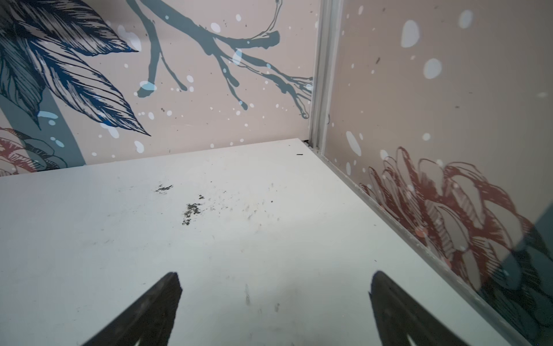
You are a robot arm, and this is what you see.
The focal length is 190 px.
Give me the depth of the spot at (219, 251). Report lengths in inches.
approx. 10.0 in
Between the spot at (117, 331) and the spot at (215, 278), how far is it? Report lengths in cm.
approx. 17.7 cm
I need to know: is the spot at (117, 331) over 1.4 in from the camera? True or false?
true
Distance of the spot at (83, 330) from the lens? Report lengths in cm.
approx. 17.9 cm
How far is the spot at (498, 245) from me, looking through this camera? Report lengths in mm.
approx. 219 mm
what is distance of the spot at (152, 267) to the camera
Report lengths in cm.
approx. 23.2 cm
